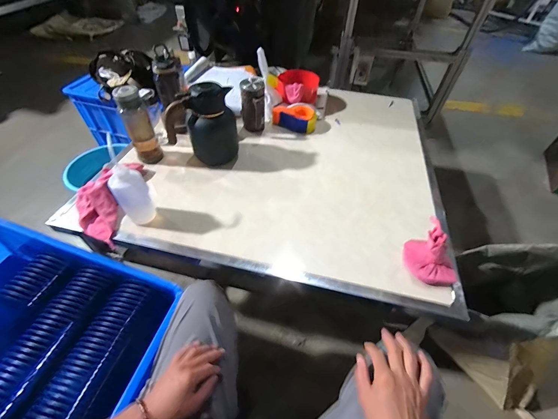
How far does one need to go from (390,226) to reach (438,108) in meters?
1.410

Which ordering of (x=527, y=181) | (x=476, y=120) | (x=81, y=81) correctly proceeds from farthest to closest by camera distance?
(x=476, y=120)
(x=527, y=181)
(x=81, y=81)

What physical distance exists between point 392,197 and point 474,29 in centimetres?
126.9

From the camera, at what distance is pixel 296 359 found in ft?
3.044

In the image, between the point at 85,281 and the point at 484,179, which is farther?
the point at 484,179

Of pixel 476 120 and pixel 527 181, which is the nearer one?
pixel 527 181

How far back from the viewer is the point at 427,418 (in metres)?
0.456

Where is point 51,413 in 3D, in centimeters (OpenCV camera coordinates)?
(-46.1, 41.2, 53.5)

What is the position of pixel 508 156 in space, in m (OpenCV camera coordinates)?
(1.568, -0.362, 1.806)

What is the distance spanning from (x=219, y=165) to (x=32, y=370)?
67.3 cm

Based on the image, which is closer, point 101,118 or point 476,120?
point 101,118

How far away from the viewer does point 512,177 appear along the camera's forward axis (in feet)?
5.705

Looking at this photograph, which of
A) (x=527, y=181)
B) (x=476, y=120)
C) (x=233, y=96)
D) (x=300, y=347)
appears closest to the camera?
(x=300, y=347)

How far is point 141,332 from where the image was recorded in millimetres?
702

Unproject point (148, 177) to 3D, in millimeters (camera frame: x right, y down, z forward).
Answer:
(-417, -104, 847)

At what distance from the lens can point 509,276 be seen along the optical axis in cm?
76.8

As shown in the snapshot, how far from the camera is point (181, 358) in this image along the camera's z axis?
1.702ft

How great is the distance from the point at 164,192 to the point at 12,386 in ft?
1.707

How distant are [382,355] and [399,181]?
57.1 centimetres

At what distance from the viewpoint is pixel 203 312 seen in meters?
0.602

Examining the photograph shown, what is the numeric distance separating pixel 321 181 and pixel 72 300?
0.749 meters

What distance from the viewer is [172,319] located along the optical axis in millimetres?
610

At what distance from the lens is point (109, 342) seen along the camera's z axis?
0.636 metres
